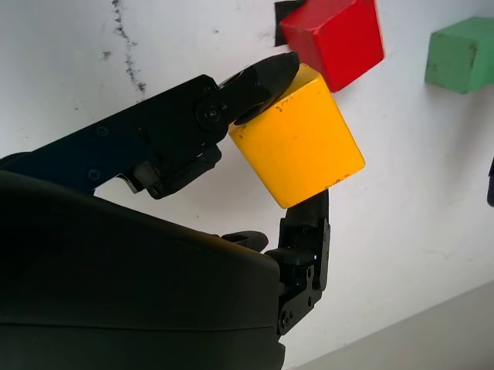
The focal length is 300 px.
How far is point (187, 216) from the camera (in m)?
0.289
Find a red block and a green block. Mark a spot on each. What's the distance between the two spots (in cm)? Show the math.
Red block: pixel (333, 35), depth ≈ 18.9 cm
Green block: pixel (460, 61), depth ≈ 25.9 cm
Offset across the image ≈ 12.8 cm
Depth offset = 25.9 − 18.9 = 7.0 cm
Straight-line distance = √(offset across the image² + depth offset²) = √(12.8² + 7.0²) = 14.6 cm
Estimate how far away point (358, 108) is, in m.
0.291
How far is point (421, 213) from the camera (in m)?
0.440
